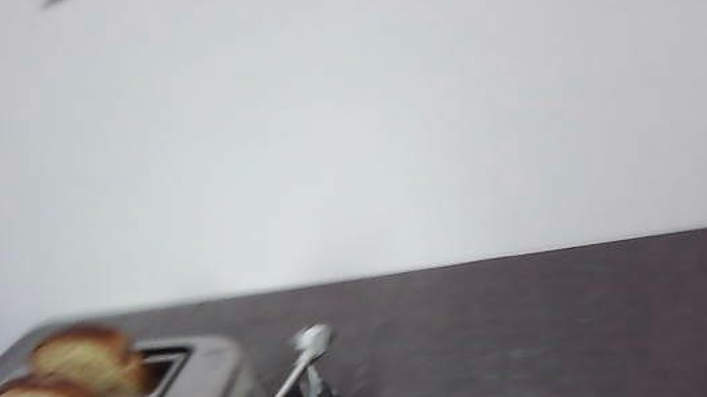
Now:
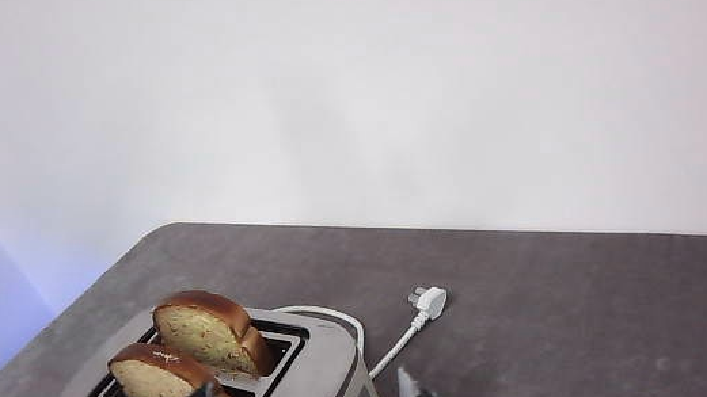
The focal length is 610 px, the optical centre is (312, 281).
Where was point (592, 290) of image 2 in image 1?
[451, 309]
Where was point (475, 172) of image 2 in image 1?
[338, 225]
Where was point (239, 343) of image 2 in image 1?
[121, 369]
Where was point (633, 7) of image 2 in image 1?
[440, 67]
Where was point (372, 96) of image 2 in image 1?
[237, 166]
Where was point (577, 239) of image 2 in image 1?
[433, 272]
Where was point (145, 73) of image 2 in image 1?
[13, 168]
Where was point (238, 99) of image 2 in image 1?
[109, 183]
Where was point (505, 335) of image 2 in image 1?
[383, 357]
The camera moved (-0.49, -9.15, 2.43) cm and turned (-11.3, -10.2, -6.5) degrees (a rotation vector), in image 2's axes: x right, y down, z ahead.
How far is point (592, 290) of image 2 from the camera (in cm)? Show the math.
Same point in image 1: (451, 309)
Lens distortion: small
Without the rotation = (451, 309) rotated by (11.3, 10.2, 6.5) degrees = (576, 209)
Shift in y = 209 - 290 = -81 px
Pixels from centre = 209 - 281 = -72 px
Depth = (focal length * move down - pixels from centre * move ahead) / shift = (610 * (-9.15) - (-72) * 2.43) / (-81) = (-5581.5 - (-174.96)) / (-81) = -5406.54 / (-81) = 66.7 cm
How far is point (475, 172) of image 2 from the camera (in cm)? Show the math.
Same point in image 1: (338, 225)
Lens distortion: small
Without the rotation = (338, 225) rotated by (11.3, 10.2, 6.5) degrees = (466, 107)
Shift in y = 107 - 172 = -65 px
Pixels from centre = 107 - 281 = -174 px
Depth = (focal length * move down - pixels from centre * move ahead) / shift = (610 * (-9.15) - (-174) * 2.43) / (-65) = (-5581.5 - (-422.82)) / (-65) = -5158.68 / (-65) = 79.4 cm
